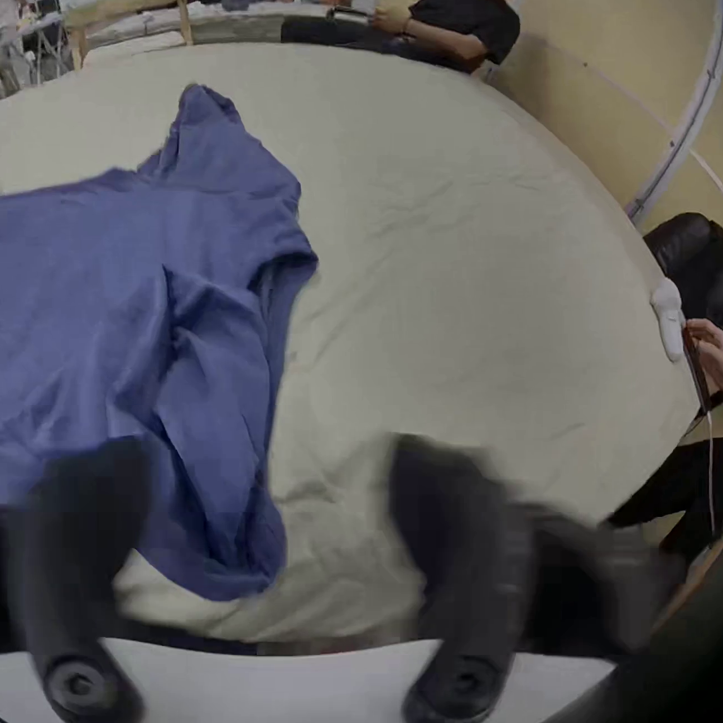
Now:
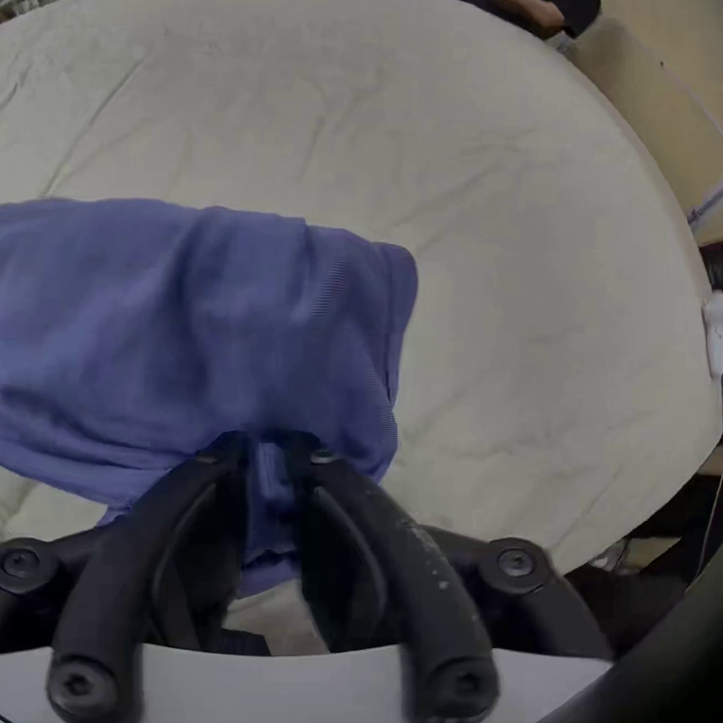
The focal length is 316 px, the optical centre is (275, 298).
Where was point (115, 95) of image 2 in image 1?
[88, 221]
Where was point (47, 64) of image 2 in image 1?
[23, 178]
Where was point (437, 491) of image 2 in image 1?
[359, 511]
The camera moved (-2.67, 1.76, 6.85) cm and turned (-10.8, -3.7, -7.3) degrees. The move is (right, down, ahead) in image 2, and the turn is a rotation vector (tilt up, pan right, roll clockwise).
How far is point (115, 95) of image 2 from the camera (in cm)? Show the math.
In image 1: (88, 221)
Lens distortion: too large to triangulate
Depth by eye ≈ 22.4 cm
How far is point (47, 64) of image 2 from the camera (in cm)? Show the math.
In image 1: (23, 178)
Lens distortion: too large to triangulate
Depth by eye ≈ 27.3 cm
